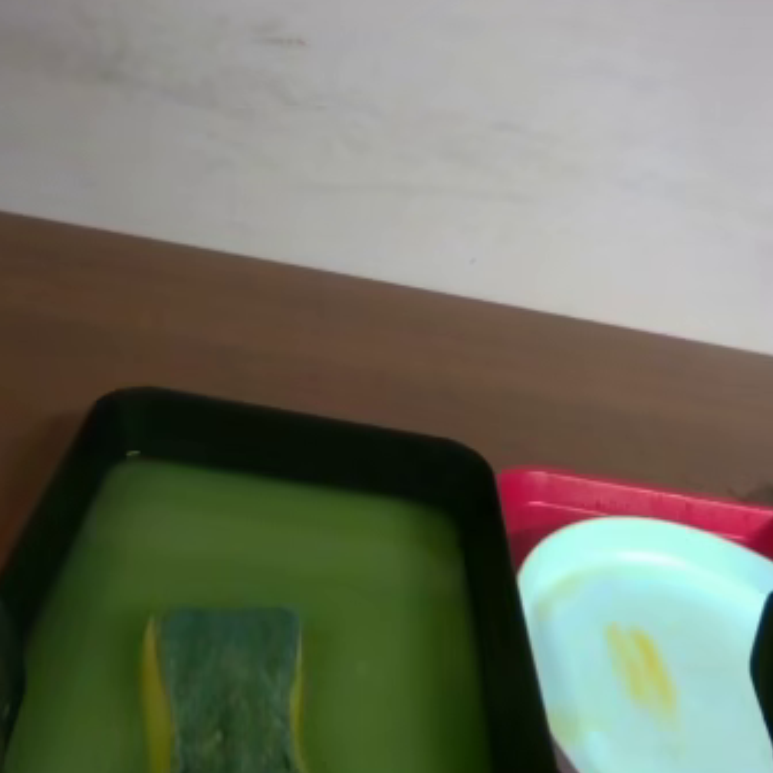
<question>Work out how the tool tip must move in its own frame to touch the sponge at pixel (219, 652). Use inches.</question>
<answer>2.3 inches left, 5.0 inches down, 4.7 inches forward.</answer>
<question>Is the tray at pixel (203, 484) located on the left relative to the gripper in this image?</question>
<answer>Yes.</answer>
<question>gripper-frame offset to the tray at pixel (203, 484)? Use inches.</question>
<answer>3.6 inches left, 5.3 inches down, 9.0 inches forward.</answer>
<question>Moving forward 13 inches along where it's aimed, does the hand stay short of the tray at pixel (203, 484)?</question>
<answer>No.</answer>
